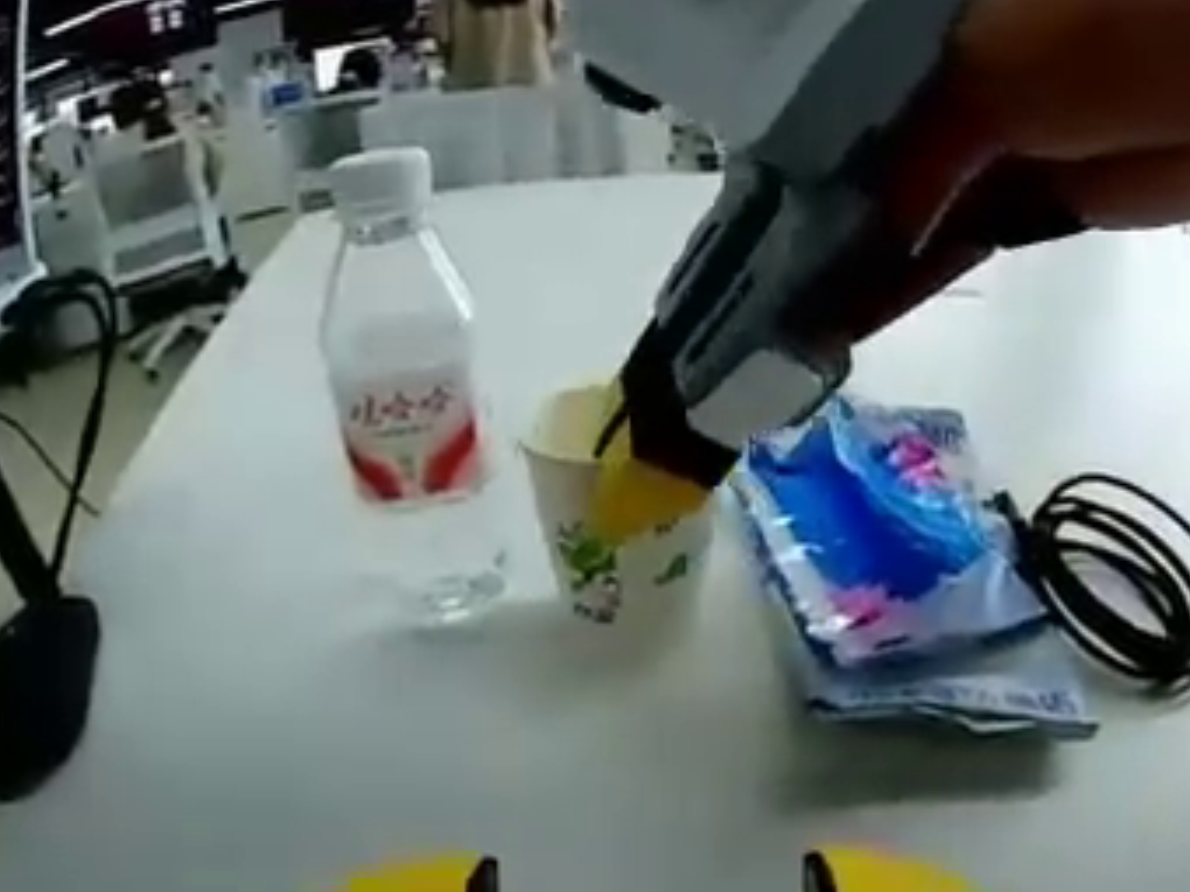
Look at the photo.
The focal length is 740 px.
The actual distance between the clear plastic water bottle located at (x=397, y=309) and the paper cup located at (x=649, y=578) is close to 0.122 meters.
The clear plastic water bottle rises 0.170 meters from the work surface.
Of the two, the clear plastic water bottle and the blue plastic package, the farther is the blue plastic package.
